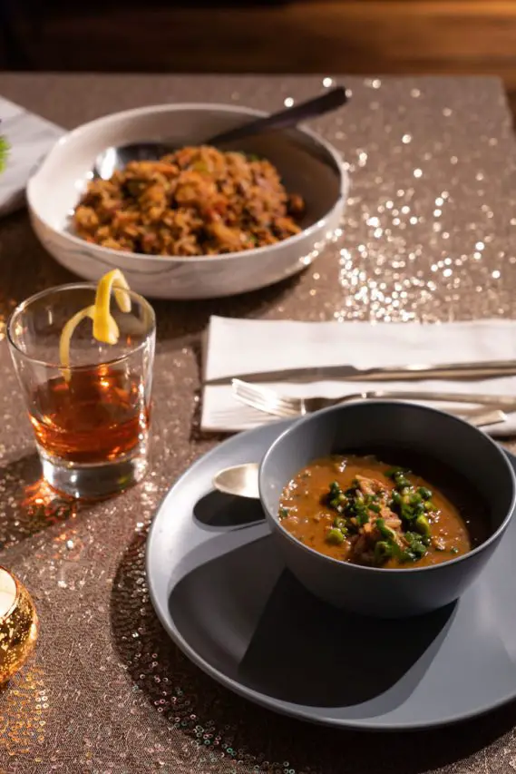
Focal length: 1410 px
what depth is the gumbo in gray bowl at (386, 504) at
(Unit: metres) 0.698
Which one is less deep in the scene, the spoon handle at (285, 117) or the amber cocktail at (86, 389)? amber cocktail
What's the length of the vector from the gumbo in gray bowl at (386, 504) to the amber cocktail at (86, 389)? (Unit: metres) 0.180
